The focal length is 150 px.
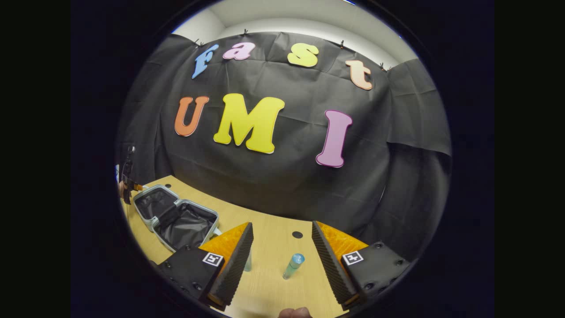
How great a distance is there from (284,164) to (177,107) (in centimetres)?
96.0

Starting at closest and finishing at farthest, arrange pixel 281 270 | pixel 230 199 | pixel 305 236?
pixel 281 270
pixel 305 236
pixel 230 199

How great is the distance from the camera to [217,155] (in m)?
0.82

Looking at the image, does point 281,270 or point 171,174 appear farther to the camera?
point 171,174

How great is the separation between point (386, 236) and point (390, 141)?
2.309 ft

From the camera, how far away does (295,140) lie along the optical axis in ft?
2.50

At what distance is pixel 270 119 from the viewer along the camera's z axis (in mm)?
754

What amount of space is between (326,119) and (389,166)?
1.868 feet

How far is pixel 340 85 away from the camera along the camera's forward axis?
682 mm

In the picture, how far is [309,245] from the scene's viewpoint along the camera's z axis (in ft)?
1.97

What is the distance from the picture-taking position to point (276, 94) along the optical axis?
724 millimetres

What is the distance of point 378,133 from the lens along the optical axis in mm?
725

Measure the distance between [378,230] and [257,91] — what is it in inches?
50.09

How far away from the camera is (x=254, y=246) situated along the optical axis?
0.54 metres

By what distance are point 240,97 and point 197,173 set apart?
0.62 m

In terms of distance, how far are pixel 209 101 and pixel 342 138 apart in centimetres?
87.4

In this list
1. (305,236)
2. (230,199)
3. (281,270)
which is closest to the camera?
(281,270)

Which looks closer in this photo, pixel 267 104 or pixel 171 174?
pixel 267 104

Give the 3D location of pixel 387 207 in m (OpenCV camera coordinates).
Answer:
(0.709, 0.263, 0.732)

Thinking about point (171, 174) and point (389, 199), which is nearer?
point (389, 199)

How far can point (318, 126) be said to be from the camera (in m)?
0.74

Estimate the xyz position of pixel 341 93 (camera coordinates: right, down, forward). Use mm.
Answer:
(370, -528, 693)

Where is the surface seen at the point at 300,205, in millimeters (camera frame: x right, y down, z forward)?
(126, 223, 839)
